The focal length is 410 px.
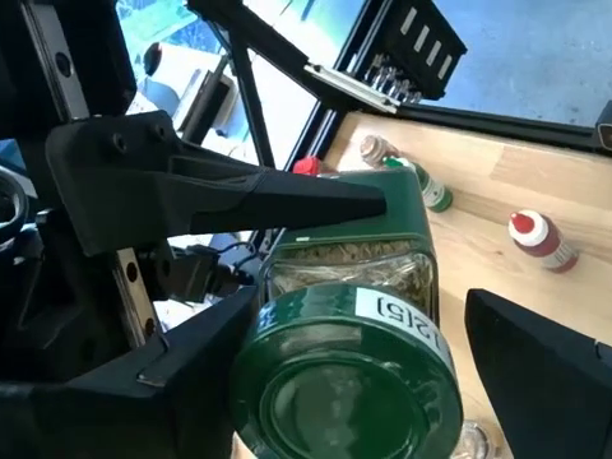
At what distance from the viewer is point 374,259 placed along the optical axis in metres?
0.10

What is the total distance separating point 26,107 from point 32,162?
0.053 ft

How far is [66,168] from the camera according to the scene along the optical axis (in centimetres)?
9.4

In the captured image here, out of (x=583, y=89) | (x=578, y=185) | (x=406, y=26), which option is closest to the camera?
(x=578, y=185)

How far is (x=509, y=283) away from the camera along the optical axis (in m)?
0.42

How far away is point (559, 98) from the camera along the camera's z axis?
1.27 m

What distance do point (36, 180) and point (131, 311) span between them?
46mm

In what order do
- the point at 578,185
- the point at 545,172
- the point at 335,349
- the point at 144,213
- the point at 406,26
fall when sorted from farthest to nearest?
the point at 406,26 → the point at 545,172 → the point at 578,185 → the point at 144,213 → the point at 335,349

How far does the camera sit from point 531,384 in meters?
0.07

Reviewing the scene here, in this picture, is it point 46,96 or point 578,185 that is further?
point 578,185

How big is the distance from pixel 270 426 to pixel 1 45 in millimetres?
105

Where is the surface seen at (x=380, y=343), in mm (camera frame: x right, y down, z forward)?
(13, 19, 68)

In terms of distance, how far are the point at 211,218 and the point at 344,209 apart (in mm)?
36

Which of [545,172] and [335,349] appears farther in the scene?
[545,172]

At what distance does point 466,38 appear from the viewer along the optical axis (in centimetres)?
162.7

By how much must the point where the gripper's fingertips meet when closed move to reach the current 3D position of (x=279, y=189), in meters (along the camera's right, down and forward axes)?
(-0.022, -0.031, 0.002)

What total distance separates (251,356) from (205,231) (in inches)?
1.79

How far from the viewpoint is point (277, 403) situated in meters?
0.08

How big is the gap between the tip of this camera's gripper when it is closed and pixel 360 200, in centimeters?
2.8

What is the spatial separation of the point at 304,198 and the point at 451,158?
45.9 cm

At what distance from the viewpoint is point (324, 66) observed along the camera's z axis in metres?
0.62

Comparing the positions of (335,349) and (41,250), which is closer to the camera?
(335,349)

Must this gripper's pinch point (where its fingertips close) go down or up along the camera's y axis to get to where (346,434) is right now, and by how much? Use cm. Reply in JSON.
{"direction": "down", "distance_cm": 1.8}

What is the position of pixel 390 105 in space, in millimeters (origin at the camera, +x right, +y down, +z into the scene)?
(128, -187, 617)

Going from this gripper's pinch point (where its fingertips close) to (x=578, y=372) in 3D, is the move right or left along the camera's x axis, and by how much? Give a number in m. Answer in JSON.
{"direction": "right", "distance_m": 0.028}

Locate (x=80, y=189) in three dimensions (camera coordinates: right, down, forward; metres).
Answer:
(-0.051, -0.009, 0.096)

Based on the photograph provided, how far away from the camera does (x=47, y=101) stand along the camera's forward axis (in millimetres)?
107
